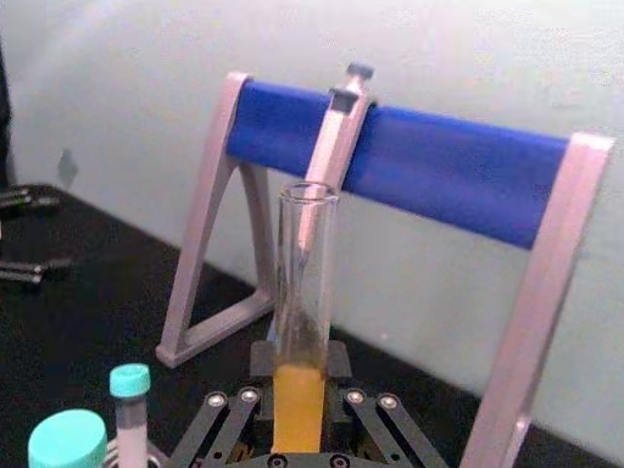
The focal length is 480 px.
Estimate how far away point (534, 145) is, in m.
0.284
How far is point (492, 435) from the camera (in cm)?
29.2
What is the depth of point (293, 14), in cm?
49.9
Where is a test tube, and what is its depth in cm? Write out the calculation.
Pixel: (66, 446)
Edges: (28, 452), (105, 452)
Span in the image = 105 - 28 = 77 px
Physical span: about 3.3 cm
Depth = focal length * physical span / span in the image = 480 * 3.3 / 77 = 20.6 cm
